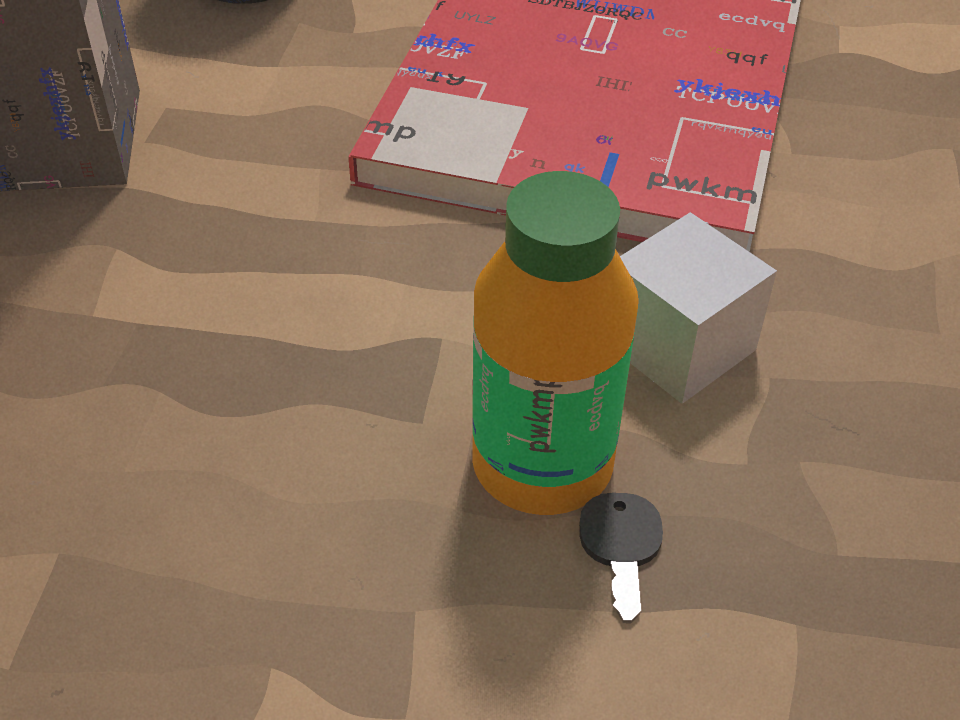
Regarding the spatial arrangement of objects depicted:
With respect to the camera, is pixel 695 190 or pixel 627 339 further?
pixel 695 190

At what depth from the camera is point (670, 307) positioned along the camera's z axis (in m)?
0.394

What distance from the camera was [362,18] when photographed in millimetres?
575

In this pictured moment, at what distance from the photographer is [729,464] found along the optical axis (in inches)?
15.71

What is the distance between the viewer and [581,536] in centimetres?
37.6

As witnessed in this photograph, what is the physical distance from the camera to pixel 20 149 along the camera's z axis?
47.3 centimetres

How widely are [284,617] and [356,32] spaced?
308mm

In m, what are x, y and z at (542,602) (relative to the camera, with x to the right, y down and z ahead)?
(0.019, 0.072, 0.363)

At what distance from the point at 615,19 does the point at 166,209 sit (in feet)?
0.714

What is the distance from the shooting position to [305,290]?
1.481ft

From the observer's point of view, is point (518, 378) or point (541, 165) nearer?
point (518, 378)

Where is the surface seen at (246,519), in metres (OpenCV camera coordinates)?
(-0.073, 0.050, 0.382)

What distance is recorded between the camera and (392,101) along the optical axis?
50.5cm

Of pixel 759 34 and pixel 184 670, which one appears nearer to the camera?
pixel 184 670

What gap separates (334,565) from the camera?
0.371 m

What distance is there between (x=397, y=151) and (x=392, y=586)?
0.624 feet

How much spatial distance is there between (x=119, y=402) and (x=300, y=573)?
0.096m
